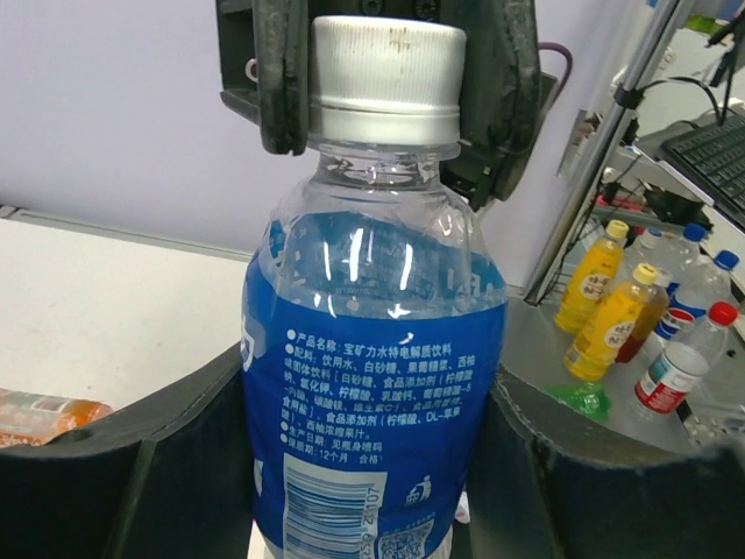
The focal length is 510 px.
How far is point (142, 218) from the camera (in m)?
0.95
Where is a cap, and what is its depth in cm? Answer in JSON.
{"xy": [387, 63], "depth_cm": 8.6}
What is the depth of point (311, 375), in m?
0.09
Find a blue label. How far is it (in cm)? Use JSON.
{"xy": [366, 387], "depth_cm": 8.8}
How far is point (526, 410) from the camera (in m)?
0.09
